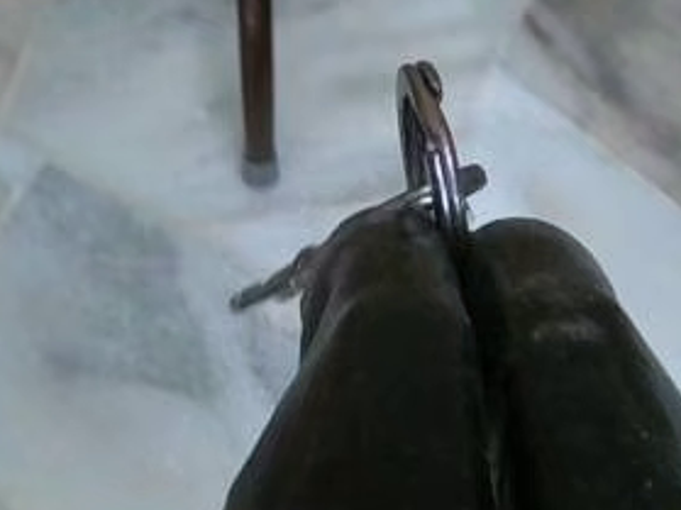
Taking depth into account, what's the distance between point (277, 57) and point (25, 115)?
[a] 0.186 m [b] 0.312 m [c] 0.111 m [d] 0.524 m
[a] 0.186 m
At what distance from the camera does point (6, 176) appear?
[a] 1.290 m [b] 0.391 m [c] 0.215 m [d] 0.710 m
[d] 0.710 m
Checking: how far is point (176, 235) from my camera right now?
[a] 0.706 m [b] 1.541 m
[a] 0.706 m
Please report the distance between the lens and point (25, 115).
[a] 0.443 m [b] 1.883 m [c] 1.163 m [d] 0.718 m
[d] 0.718 m
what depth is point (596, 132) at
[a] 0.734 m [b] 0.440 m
[a] 0.734 m
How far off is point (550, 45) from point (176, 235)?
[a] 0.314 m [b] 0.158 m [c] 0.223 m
[a] 0.314 m
